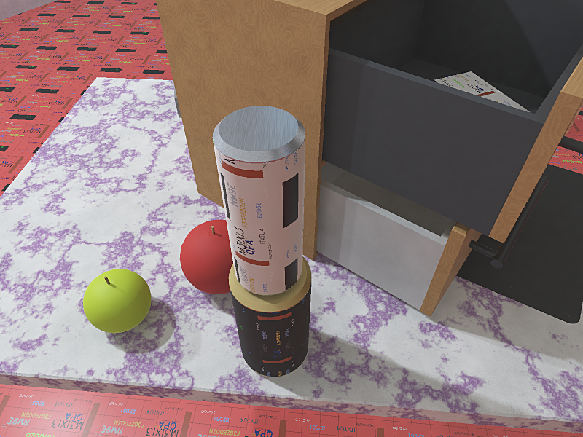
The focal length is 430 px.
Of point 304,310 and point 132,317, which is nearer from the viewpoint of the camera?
point 304,310

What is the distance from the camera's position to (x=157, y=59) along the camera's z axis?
8.695 feet

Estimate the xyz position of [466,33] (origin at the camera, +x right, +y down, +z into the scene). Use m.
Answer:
(0.199, -0.209, 0.484)

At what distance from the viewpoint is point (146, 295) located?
1.384ft

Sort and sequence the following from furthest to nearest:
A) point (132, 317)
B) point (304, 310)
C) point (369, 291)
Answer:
point (369, 291) → point (132, 317) → point (304, 310)

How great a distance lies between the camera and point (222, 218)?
1.796ft

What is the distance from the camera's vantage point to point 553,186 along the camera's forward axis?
0.58 m

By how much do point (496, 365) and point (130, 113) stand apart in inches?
25.34

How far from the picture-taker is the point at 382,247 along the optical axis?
423mm

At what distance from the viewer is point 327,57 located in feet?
1.06

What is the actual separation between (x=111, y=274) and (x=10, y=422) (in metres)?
1.08

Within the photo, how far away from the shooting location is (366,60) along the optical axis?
1.047ft

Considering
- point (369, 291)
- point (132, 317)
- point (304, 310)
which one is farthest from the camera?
point (369, 291)

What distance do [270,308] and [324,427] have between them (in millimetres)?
983

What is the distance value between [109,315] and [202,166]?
212 mm

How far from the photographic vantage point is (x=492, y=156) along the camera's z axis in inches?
11.58

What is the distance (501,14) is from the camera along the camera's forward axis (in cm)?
45.1

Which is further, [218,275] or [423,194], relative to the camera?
[218,275]

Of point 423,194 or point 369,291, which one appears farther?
point 369,291

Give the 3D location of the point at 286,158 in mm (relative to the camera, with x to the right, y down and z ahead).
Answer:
(-3, -33, 231)

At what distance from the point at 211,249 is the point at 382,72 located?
0.747 feet

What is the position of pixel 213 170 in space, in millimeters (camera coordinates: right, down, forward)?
(-95, -58, 520)
